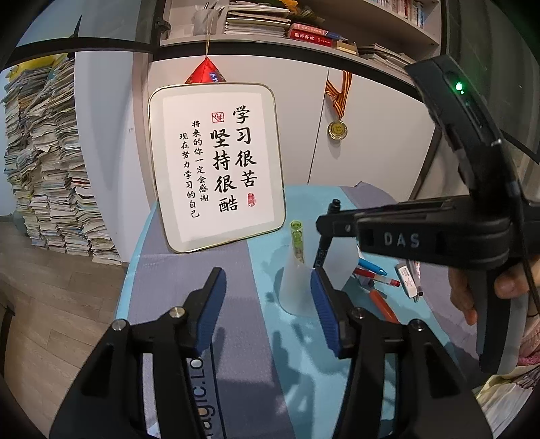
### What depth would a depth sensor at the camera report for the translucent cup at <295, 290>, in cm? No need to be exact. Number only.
20

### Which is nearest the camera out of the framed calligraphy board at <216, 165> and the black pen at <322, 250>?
black pen

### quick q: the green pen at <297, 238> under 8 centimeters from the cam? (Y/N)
N.

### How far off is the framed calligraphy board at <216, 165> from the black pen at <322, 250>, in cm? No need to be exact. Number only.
19

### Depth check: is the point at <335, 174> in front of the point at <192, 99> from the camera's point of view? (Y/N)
N.

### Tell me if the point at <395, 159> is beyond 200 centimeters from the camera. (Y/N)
N.

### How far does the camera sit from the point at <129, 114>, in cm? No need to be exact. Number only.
41

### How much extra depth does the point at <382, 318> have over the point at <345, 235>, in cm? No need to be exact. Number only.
8

